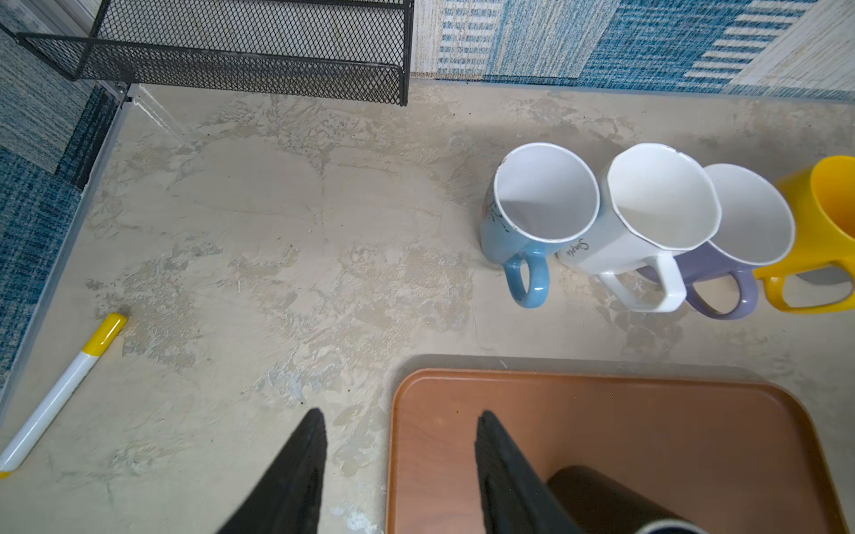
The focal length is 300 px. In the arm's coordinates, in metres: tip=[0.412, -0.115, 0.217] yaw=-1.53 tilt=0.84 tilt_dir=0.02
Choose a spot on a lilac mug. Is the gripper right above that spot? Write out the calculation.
Lilac mug: pixel (752, 240)
Spot straight below the gripper: (402, 400)
Offset right in the picture: about 0.311 m
Offset up in the picture: about 0.123 m
Picture right, in the arm's axes = (cos(yaw), sin(yaw)) = (cos(-1.53), sin(-1.53)) = (0.041, -0.999)
Picture up, in the arm's axes = (-sin(yaw), cos(yaw)) = (0.999, 0.041)
Move = offset right * picture right + offset up * picture up = 0.311 * (0.041, -0.999) + 0.123 * (0.999, 0.041) = (0.136, -0.306) m
New position = tip + move = (0.412, -0.115) + (0.136, -0.306) = (0.548, -0.421) m
Distance to move = sqrt(0.136^2 + (-0.306)^2) = 0.335 m
Lined up (within 0.02 m)? 0.335 >= 0.02, so no
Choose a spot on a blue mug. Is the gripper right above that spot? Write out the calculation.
Blue mug: pixel (539, 171)
Spot straight below the gripper: (402, 400)
Offset right in the picture: about 0.118 m
Offset up in the picture: about 0.175 m
Picture right, in the arm's axes = (cos(yaw), sin(yaw)) = (cos(-1.53), sin(-1.53)) = (0.041, -0.999)
Picture up, in the arm's axes = (-sin(yaw), cos(yaw)) = (0.999, 0.041)
Move = offset right * picture right + offset up * picture up = 0.118 * (0.041, -0.999) + 0.175 * (0.999, 0.041) = (0.180, -0.111) m
New position = tip + move = (0.412, -0.115) + (0.180, -0.111) = (0.592, -0.226) m
Distance to move = sqrt(0.180^2 + (-0.111)^2) = 0.211 m
Lined up (within 0.02 m)? 0.211 >= 0.02, so no
